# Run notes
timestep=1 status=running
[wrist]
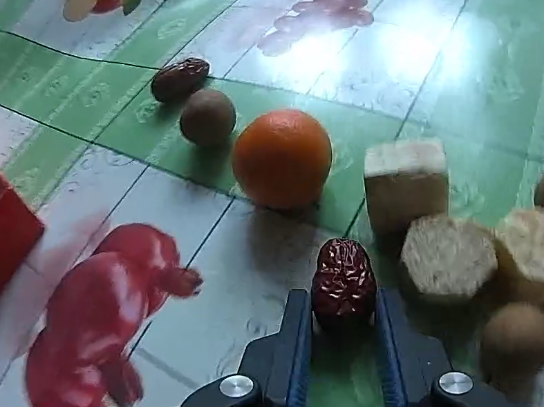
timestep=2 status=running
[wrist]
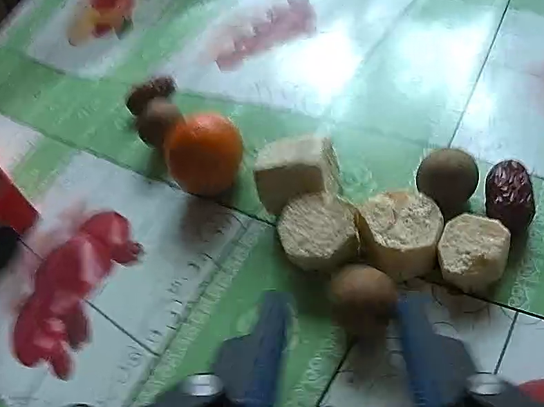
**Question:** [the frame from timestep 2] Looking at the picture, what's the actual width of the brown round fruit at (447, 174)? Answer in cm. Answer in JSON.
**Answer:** {"result_cm": 2.2}

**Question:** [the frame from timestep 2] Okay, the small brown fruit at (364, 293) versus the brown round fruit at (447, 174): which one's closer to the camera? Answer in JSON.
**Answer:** {"result": "small brown fruit"}

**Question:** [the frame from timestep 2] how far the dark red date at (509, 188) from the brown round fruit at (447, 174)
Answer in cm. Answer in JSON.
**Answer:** {"result_cm": 2.3}

